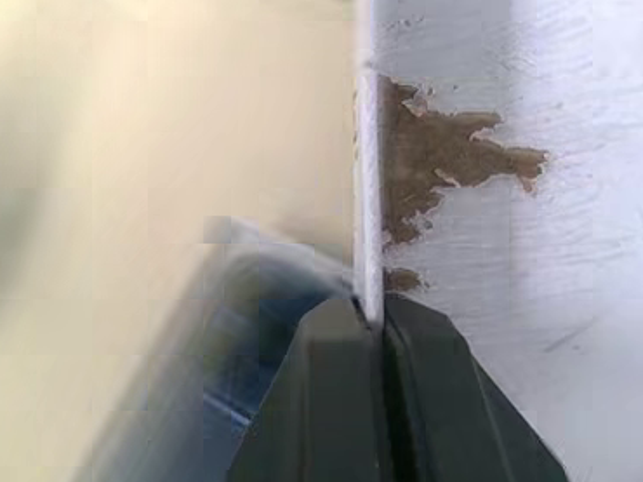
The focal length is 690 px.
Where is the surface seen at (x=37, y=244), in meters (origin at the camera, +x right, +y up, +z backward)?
(-0.110, -0.001, -0.263)

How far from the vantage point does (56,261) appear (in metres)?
0.257

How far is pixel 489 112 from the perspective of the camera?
0.136m

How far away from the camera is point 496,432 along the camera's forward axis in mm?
67

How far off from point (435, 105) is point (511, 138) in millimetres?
16

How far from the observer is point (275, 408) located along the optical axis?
69 mm

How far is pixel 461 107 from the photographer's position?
13.7 centimetres

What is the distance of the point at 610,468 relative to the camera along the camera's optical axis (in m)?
0.115

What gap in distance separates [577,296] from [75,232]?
195mm

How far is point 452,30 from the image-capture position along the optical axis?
14.3 cm

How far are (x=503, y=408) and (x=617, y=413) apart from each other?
2.35 inches

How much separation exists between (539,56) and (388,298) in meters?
0.076

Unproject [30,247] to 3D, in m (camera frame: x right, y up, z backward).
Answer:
(-0.113, -0.003, -0.263)

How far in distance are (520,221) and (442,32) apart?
0.044 m

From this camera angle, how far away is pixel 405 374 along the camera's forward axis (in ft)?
0.237

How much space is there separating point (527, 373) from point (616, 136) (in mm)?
50

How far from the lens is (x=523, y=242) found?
5.00 inches

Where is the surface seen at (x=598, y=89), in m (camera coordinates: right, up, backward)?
(0.055, 0.030, -0.137)
